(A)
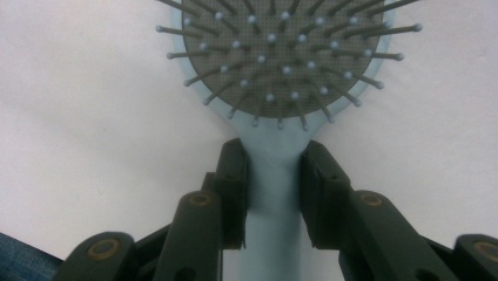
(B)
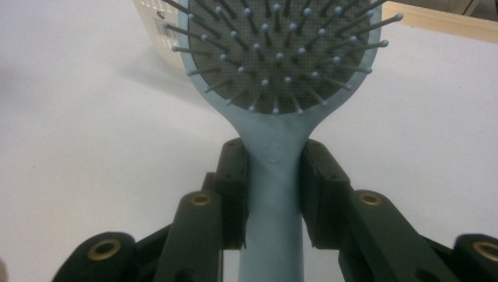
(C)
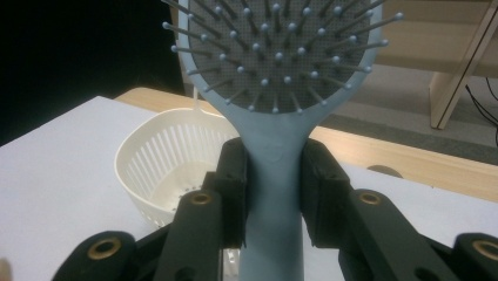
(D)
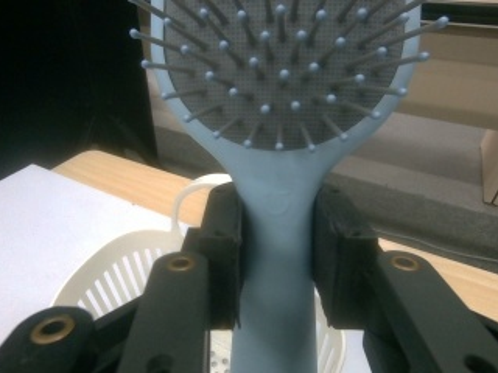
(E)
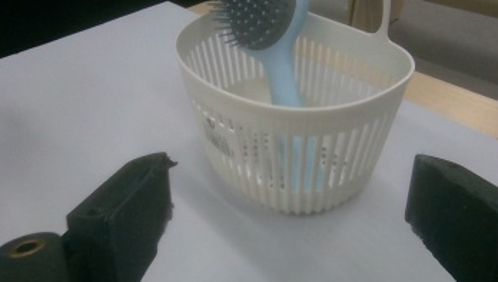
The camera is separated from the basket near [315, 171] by 7.4in.
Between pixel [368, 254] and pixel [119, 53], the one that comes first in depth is pixel [368, 254].
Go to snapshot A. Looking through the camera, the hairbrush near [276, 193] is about 3.4in away.
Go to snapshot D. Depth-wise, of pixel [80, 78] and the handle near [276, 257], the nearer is the handle near [276, 257].
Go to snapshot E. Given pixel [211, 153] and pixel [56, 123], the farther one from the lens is pixel [56, 123].
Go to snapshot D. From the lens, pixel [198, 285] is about 2.5in away.
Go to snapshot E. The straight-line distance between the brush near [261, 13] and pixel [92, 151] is 7.8in.
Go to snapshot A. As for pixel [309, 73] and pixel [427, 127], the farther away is pixel [427, 127].
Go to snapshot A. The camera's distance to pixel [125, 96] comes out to 4.5in.
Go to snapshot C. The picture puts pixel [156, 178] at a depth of 10.9in.
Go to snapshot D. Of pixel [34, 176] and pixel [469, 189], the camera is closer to pixel [34, 176].
